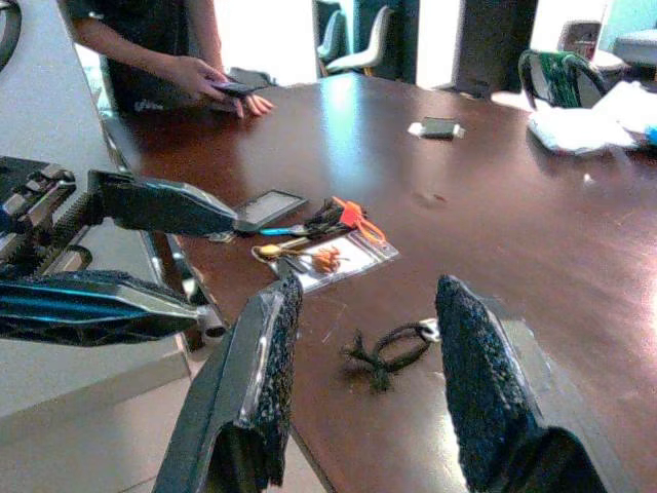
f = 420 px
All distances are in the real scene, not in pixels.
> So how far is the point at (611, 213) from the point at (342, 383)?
roughly 0.371 m
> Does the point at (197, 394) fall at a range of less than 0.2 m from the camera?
yes
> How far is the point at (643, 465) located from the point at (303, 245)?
roughly 0.307 m
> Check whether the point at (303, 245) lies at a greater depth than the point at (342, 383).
yes
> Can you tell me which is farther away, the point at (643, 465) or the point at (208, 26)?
the point at (208, 26)
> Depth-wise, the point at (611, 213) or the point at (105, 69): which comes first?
the point at (611, 213)
